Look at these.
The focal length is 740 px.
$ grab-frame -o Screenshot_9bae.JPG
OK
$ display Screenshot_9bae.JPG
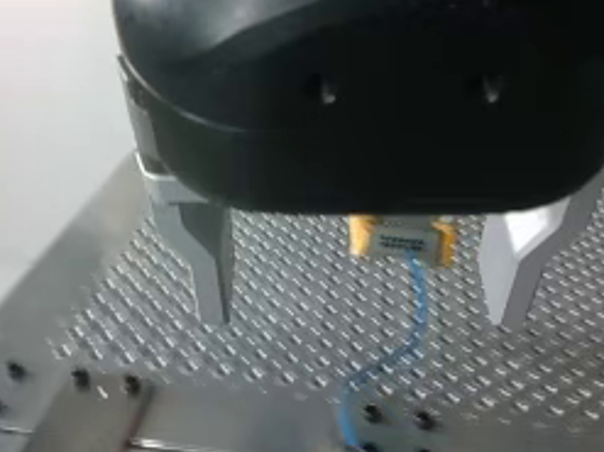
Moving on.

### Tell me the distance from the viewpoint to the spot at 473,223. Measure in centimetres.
64.9 centimetres.

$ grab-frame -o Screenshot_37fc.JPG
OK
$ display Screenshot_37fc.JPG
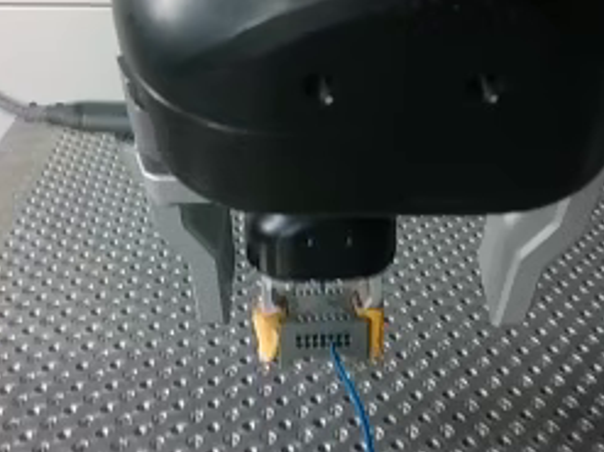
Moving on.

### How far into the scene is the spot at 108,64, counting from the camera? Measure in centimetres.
133.2 centimetres.

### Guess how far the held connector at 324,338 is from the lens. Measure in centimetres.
36.8 centimetres.

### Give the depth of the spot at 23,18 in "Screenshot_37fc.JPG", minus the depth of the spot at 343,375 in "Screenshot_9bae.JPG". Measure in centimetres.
82.9 centimetres.

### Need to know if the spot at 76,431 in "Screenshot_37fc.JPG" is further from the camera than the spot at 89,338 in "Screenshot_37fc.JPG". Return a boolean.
False

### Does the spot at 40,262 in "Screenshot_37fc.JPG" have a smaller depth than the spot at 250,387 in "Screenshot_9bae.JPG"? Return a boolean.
False

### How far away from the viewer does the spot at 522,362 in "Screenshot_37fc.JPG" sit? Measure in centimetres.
46.8 centimetres.

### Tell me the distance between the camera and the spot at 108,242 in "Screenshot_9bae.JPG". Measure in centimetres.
58.5 centimetres.

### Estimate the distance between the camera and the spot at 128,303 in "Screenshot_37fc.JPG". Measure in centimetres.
51.7 centimetres.

